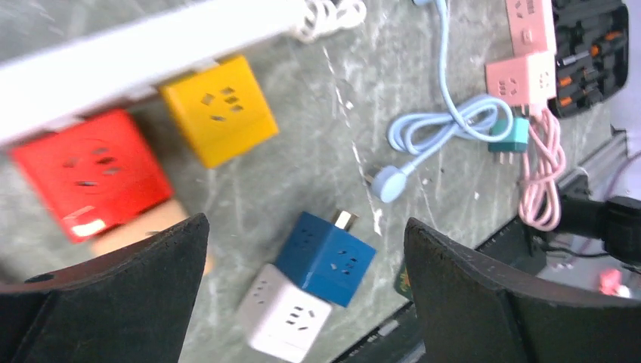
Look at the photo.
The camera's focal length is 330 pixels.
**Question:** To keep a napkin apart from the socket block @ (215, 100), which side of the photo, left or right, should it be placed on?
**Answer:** right

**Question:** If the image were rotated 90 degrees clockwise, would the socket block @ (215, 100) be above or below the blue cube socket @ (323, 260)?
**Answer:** above

